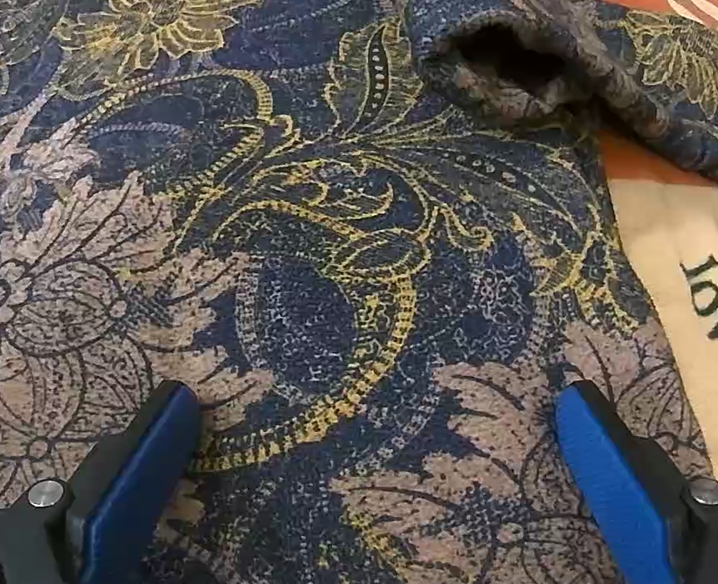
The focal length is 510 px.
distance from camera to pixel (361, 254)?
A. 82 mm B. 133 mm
B.
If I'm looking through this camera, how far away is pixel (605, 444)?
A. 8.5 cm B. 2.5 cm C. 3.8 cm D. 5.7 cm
A.
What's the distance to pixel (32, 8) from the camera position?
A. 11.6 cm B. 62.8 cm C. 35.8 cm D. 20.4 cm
D.
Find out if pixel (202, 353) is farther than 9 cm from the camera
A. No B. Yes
B.
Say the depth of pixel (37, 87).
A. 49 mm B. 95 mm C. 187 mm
C.
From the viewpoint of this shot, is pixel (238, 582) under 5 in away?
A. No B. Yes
B.
